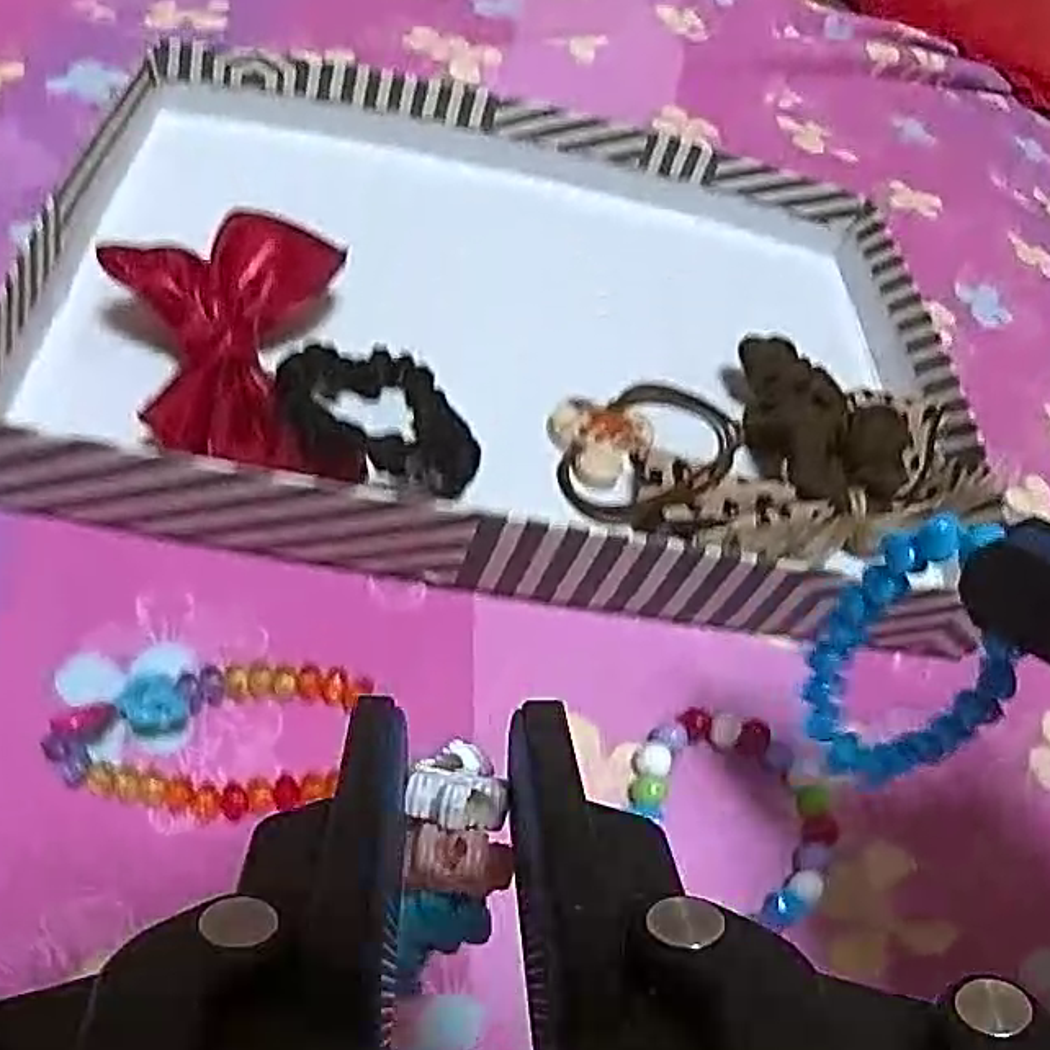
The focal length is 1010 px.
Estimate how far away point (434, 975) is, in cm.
21.7
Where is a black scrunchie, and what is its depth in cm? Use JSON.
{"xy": [440, 453], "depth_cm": 30.3}
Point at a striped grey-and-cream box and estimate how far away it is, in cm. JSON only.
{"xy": [13, 468], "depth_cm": 25.6}
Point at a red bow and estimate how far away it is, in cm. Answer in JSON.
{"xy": [267, 269], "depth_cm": 32.3}
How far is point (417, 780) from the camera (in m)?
0.119
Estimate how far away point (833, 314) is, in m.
0.422
